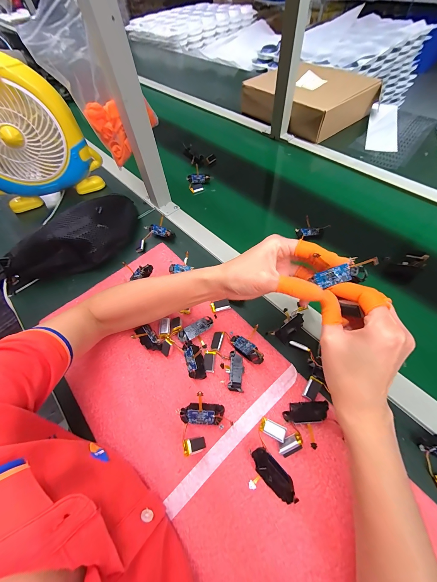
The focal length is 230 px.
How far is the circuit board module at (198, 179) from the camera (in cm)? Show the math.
Endpoints: (186, 178), (210, 179)
Actual size ≈ 6.1 cm
Size in the image = sqrt((210 - 186)^2 + (179 - 178)^2) = 24 px
Depth = focal length * actual size / size in the image = 230 * 6.1 / 24 = 58.5 cm
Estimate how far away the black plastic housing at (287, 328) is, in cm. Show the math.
Endpoints: (302, 314), (279, 339)
Actual size ≈ 5.4 cm
Size in the image = sqrt((302 - 279)^2 + (339 - 314)^2) = 34 px
Depth = focal length * actual size / size in the image = 230 * 5.4 / 34 = 36.5 cm
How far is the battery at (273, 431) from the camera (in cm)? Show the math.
Endpoints: (260, 421), (285, 437)
Actual size ≈ 3.6 cm
Size in the image = sqrt((285 - 260)^2 + (437 - 421)^2) = 30 px
Depth = focal length * actual size / size in the image = 230 * 3.6 / 30 = 27.6 cm
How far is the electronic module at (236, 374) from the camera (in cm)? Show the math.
Endpoints: (236, 352), (234, 391)
Actual size ≈ 5.5 cm
Size in the image = sqrt((236 - 234)^2 + (391 - 352)^2) = 39 px
Depth = focal length * actual size / size in the image = 230 * 5.5 / 39 = 32.4 cm
